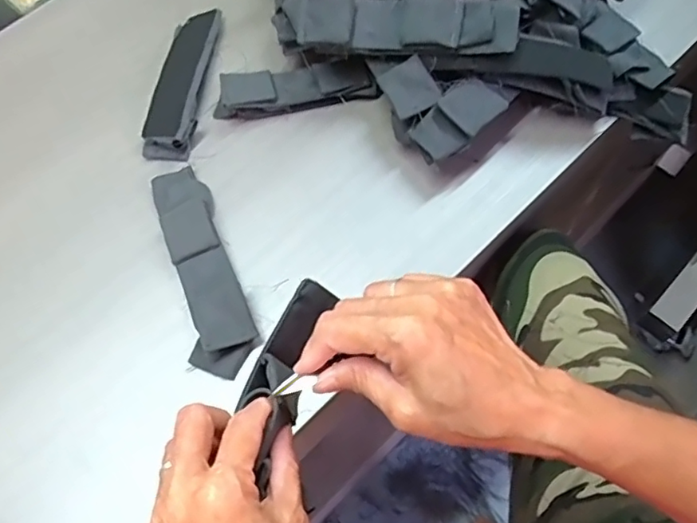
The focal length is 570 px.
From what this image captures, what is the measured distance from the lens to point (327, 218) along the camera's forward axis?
0.545 meters

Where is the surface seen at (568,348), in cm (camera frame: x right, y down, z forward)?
(19.4, 7.7, 50.0)

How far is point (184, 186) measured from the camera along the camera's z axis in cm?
54.6

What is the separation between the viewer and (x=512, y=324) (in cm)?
53.9

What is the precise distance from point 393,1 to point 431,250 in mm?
230

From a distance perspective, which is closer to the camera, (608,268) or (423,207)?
(423,207)

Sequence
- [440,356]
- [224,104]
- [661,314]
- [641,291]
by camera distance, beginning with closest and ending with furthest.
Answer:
[440,356]
[224,104]
[661,314]
[641,291]

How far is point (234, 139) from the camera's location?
57.8cm

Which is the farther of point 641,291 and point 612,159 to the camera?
point 641,291

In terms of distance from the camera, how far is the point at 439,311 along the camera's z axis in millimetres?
283

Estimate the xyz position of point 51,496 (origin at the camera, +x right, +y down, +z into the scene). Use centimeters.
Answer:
(-23.7, 18.7, 45.3)

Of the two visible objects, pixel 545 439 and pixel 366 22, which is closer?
pixel 545 439

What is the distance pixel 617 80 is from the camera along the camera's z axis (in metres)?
0.533

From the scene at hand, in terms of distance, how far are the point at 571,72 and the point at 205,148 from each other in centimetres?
35.7

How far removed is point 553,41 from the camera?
0.517 meters

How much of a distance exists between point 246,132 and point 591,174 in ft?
2.084

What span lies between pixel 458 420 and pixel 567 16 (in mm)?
406

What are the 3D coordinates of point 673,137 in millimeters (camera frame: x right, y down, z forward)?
(307, -117, 536)

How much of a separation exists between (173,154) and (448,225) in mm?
284

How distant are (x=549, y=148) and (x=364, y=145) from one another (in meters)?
0.178

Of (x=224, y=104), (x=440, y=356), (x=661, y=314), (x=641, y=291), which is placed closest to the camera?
(x=440, y=356)

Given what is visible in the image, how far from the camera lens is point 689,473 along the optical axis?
0.933ft

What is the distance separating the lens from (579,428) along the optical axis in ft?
0.915
